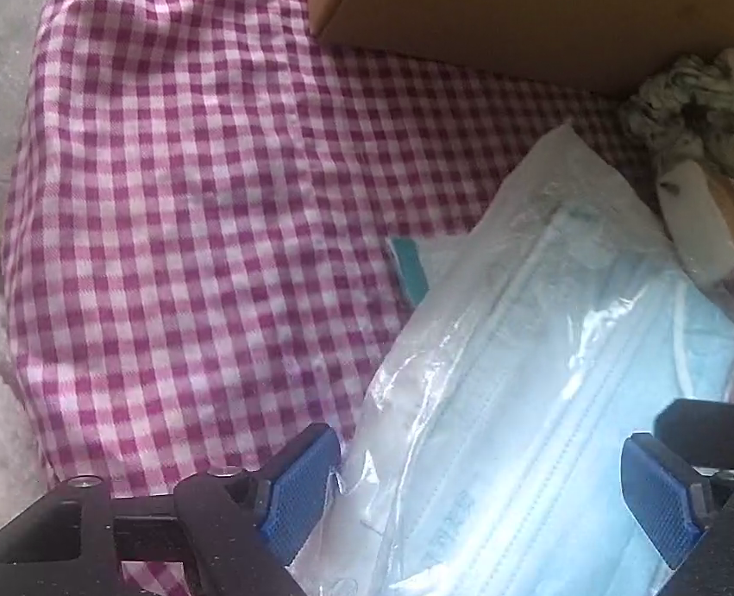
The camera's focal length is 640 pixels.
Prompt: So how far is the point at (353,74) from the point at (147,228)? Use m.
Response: 0.097 m

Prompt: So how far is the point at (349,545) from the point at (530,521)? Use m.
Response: 0.057 m

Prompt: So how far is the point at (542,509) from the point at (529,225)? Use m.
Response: 0.102 m

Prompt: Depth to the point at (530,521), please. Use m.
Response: 0.185 m

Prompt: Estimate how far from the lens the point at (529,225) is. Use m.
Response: 0.230 m

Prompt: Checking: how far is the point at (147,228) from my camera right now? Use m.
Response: 0.181 m

